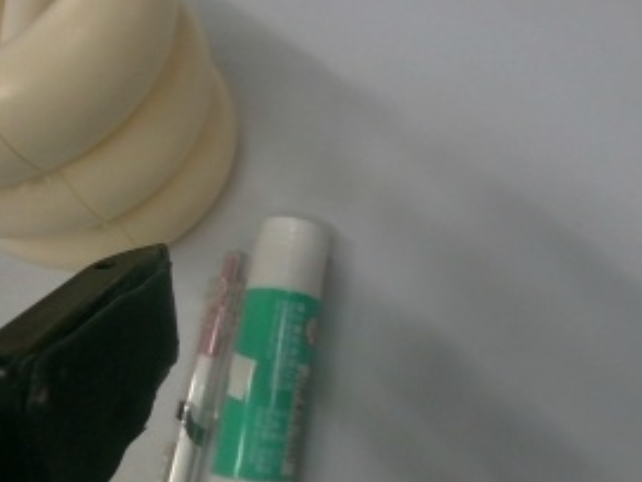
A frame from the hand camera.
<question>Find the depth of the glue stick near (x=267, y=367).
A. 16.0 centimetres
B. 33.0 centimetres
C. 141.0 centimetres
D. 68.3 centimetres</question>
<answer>A.</answer>
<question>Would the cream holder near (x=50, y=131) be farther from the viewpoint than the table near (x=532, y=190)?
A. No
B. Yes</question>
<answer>A.</answer>
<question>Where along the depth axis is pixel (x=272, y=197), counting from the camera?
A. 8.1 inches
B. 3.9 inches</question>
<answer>A.</answer>
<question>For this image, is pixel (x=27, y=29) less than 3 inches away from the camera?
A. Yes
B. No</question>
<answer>B.</answer>
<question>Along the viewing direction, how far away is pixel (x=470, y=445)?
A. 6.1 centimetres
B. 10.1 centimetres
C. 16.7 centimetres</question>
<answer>C.</answer>
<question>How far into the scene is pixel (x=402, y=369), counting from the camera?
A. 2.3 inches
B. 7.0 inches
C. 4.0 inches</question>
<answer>B.</answer>
